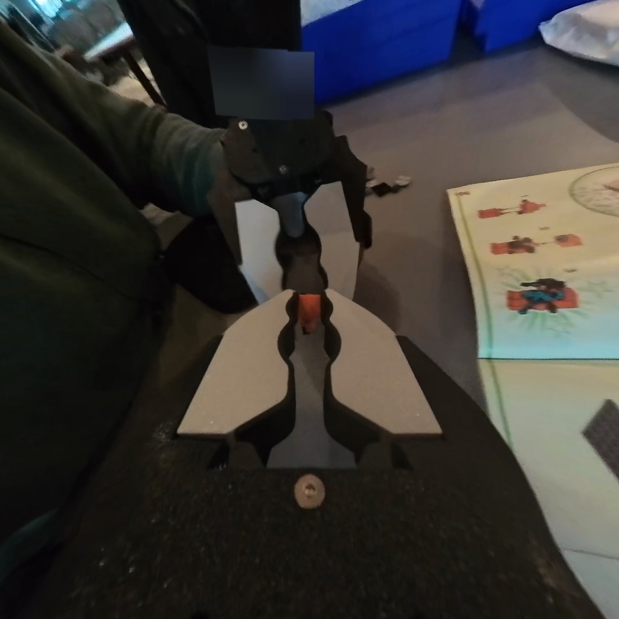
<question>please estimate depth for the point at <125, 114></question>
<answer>About 29.6 cm from the camera.</answer>
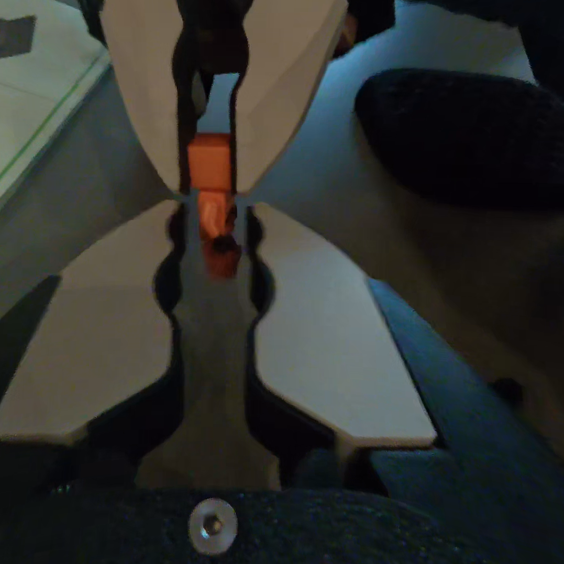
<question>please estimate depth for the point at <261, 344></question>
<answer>About 8.0 cm from the camera.</answer>
